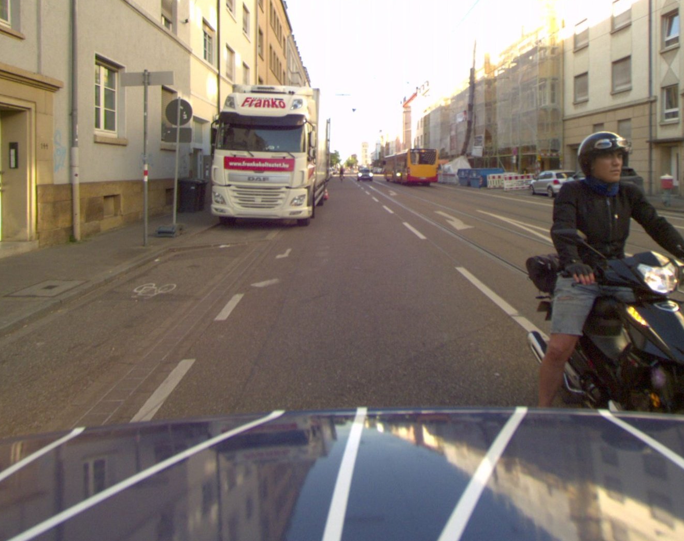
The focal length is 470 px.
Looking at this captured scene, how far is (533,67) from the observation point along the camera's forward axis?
1137 inches

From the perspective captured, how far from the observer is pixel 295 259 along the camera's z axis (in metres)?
8.82

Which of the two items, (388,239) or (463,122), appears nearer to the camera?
(388,239)

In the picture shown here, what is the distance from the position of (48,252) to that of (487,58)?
3944 cm

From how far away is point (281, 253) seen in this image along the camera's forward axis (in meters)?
9.44

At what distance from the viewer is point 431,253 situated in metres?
9.04

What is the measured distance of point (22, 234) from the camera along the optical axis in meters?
8.13

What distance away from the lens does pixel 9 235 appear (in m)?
8.13

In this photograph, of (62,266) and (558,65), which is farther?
(558,65)

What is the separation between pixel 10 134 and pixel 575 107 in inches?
1159

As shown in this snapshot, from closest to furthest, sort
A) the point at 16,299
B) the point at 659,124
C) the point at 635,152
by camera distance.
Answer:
the point at 16,299 → the point at 659,124 → the point at 635,152

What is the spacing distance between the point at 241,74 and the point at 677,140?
20691mm

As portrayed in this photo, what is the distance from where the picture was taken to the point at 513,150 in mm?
33121

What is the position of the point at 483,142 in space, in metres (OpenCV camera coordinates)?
(12.88, -11.51, 40.77)

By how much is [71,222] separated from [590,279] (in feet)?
30.7

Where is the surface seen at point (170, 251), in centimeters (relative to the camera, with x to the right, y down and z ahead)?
(-322, -42, 919)

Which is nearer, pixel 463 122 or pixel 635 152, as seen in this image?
pixel 635 152

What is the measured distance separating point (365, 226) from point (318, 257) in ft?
14.3

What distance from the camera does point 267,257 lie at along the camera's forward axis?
29.9 feet

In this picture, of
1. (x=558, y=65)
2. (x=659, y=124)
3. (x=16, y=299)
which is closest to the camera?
(x=16, y=299)

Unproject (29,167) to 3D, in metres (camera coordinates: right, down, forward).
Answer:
(-5.23, -1.75, 7.99)

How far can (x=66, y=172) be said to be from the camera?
9.01 meters

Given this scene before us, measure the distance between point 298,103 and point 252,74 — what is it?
55.5 ft
